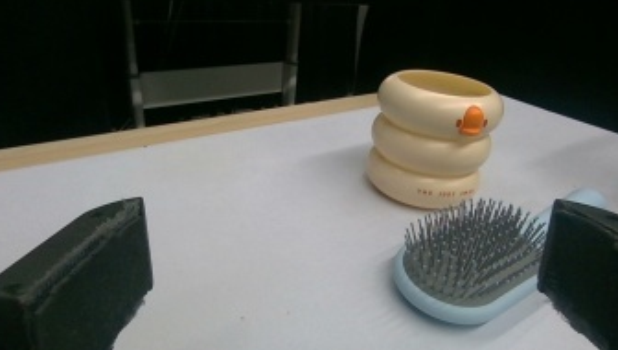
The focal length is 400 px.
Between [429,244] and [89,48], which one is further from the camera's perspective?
[89,48]

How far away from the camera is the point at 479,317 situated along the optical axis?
0.749 ft

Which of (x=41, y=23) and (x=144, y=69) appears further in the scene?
(x=144, y=69)

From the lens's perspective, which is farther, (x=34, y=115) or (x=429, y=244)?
(x=34, y=115)

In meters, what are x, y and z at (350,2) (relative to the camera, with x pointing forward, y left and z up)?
(1.375, -0.141, 0.586)

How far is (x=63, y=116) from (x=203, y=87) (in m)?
0.592

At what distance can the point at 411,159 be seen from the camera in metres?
0.322

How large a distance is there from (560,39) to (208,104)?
143.7cm

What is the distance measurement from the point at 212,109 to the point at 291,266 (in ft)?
5.829

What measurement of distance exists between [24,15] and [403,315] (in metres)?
1.347

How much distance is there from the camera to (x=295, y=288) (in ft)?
0.818

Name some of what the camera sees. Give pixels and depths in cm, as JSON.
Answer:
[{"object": "little orange duck beak", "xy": [471, 120], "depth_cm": 29.6}]

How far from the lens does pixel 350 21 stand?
237.8 centimetres

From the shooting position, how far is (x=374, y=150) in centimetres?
36.2

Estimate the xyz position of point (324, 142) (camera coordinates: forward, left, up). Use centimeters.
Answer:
(45.4, -1.7, 3.6)

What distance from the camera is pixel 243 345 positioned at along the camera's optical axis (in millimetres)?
208

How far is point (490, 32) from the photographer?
4.873 feet

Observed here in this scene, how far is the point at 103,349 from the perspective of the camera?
6.9 cm
